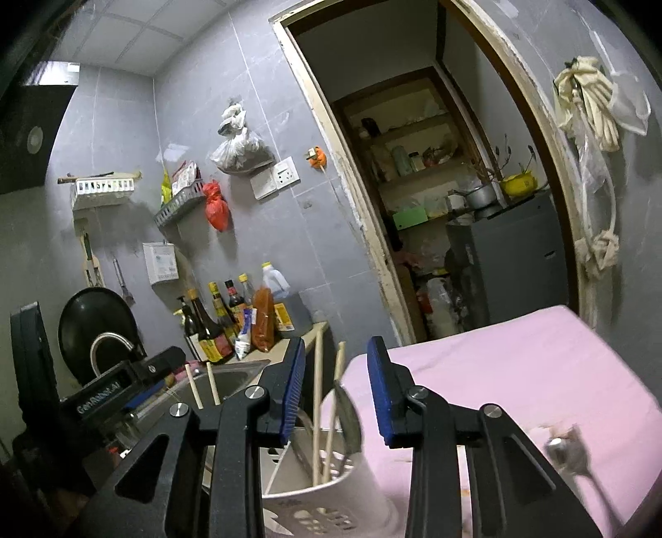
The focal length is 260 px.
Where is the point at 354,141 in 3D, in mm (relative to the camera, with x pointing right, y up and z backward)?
(171, 1089, -1807)

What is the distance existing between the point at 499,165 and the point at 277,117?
1466 millimetres

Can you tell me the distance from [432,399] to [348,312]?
2.423 feet

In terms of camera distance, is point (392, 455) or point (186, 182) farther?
point (186, 182)

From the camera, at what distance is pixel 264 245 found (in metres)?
0.841

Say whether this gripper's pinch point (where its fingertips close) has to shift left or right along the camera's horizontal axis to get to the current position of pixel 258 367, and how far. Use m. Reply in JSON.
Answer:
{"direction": "left", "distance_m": 0.198}

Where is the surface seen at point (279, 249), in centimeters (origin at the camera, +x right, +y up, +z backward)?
(-17.5, 9.7, -82.8)

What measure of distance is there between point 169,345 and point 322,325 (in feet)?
1.914

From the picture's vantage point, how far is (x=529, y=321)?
36.0cm

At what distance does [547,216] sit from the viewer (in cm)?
82.5

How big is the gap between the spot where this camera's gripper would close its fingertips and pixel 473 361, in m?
0.322

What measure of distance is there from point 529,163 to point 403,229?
3.544ft

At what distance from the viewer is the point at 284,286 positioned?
30.37 inches

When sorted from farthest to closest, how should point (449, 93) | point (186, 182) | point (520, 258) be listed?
1. point (449, 93)
2. point (520, 258)
3. point (186, 182)

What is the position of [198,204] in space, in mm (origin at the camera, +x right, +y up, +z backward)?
(-539, 299, -888)

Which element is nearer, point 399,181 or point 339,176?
point 339,176

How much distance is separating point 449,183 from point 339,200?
4.801 ft

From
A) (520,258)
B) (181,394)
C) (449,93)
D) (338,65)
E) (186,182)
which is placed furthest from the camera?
(338,65)

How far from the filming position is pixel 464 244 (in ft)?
3.610

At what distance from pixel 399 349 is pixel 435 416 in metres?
0.431

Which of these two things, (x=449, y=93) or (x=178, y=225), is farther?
(x=449, y=93)

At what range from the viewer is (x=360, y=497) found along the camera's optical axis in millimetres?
127

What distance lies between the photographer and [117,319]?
57.8 cm

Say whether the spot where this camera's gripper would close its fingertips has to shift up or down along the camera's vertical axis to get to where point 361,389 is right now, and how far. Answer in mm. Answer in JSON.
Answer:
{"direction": "down", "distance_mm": 145}

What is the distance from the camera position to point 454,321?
157.8 cm

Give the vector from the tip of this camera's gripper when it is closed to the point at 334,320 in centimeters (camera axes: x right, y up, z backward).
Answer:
(0.6, -10.1, -70.3)

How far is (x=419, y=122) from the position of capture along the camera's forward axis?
1642 mm
